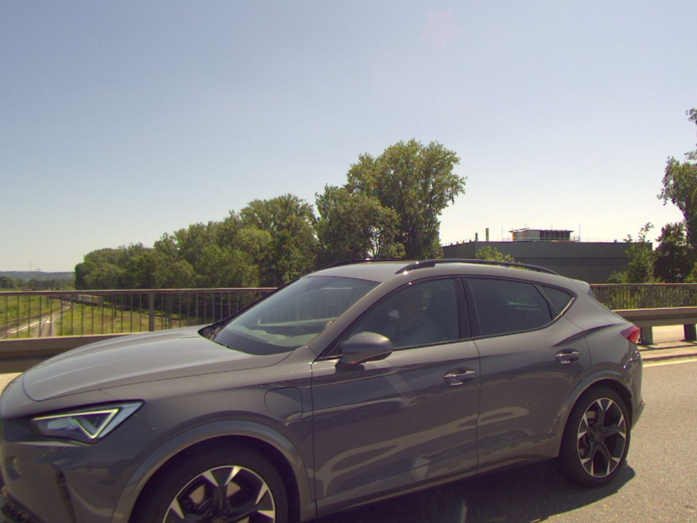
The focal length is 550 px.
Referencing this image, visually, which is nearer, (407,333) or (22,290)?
(407,333)

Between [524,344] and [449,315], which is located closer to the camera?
[524,344]

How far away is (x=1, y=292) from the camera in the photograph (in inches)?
298

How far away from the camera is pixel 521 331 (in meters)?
3.45

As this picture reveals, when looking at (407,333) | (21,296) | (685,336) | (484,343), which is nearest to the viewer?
(407,333)

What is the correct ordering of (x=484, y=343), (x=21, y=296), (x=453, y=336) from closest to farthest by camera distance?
(x=484, y=343), (x=453, y=336), (x=21, y=296)

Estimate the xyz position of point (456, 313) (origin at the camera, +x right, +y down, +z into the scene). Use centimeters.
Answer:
(76, 35, 382)

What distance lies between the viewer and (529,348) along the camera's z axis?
11.4 ft

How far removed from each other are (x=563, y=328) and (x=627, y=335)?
67 cm

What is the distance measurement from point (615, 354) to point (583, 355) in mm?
335

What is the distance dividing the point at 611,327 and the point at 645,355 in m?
0.35

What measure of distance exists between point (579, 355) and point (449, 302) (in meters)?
0.96

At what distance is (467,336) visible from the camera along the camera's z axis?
12.1 ft

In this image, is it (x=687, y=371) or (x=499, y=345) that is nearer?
(x=499, y=345)

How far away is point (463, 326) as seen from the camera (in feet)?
12.5

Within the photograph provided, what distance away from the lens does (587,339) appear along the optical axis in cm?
380

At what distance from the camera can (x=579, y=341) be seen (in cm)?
370

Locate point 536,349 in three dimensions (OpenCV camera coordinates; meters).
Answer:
(1.21, 0.54, 3.50)

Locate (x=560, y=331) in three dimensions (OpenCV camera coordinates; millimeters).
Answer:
(1459, 460, 3747)

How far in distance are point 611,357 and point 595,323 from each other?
25cm

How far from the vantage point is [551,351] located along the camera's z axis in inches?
141

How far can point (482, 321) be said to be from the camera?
3.73m

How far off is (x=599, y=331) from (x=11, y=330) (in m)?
7.49
